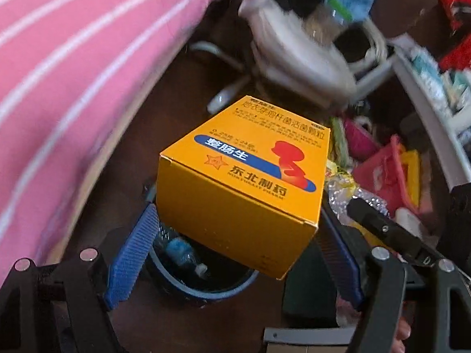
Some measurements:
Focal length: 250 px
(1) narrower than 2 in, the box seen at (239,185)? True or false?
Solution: False
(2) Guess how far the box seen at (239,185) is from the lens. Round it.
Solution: 10 cm
